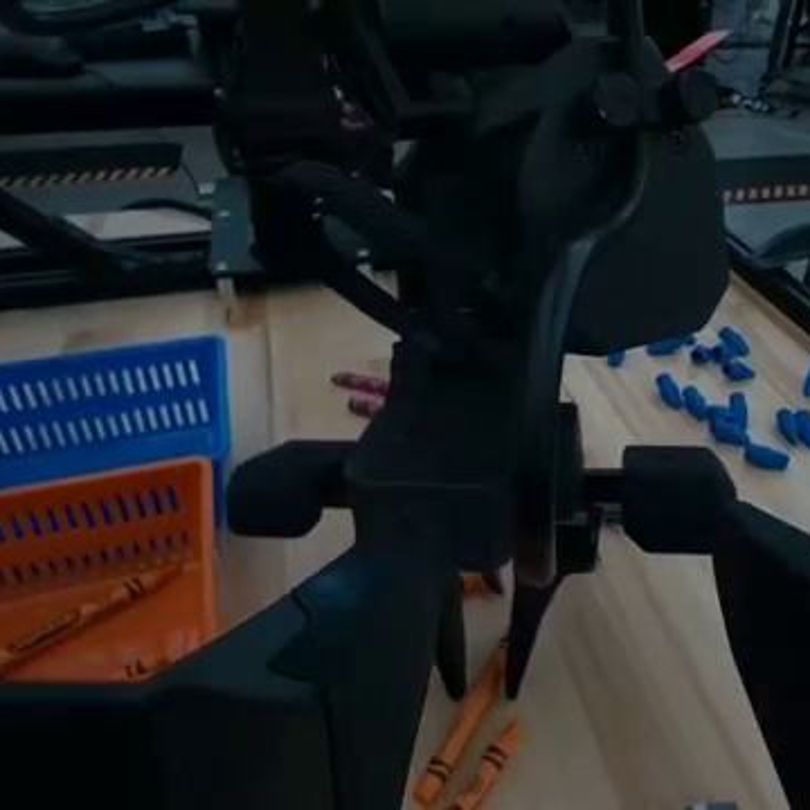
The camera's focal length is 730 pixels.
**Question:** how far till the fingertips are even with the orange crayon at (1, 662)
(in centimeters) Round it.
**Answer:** About 14 centimeters.

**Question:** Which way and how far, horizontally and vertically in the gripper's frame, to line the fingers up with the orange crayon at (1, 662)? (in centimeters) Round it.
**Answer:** Left 22 centimeters / down 15 centimeters.

